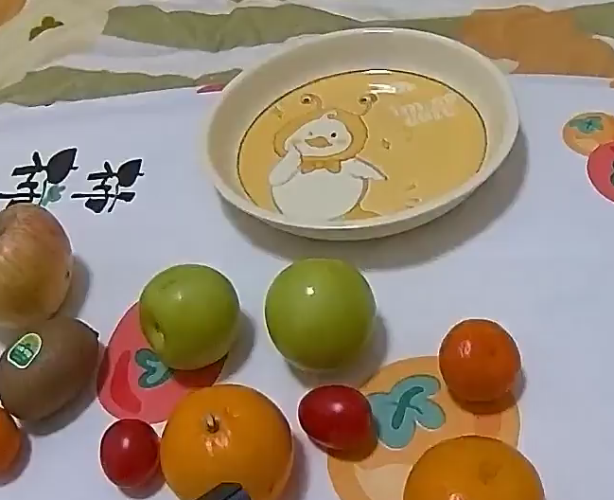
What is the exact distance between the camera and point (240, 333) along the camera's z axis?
38.0 centimetres

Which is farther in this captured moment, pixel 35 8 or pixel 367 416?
pixel 35 8

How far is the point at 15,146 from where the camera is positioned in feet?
1.786

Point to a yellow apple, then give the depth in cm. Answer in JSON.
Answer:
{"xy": [15, 264], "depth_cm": 37.2}

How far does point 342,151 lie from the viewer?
454mm

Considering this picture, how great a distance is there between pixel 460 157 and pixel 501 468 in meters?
0.224

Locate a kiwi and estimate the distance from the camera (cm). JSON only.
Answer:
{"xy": [45, 357], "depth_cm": 35.2}

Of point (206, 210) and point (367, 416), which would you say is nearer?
point (367, 416)

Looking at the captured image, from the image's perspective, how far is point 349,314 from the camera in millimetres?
329

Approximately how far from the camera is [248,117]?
18.99 inches

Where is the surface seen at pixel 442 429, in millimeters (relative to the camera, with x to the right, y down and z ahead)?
(63, 85, 323)

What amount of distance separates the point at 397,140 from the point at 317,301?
0.164m

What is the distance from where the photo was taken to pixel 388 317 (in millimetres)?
371

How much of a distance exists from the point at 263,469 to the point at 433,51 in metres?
0.319

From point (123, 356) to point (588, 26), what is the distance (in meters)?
0.683

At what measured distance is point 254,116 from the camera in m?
0.487

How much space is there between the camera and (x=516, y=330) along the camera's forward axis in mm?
351

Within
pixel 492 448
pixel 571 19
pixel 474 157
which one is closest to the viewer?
pixel 492 448

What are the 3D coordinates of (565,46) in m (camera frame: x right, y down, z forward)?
(0.295, -0.248, 0.775)
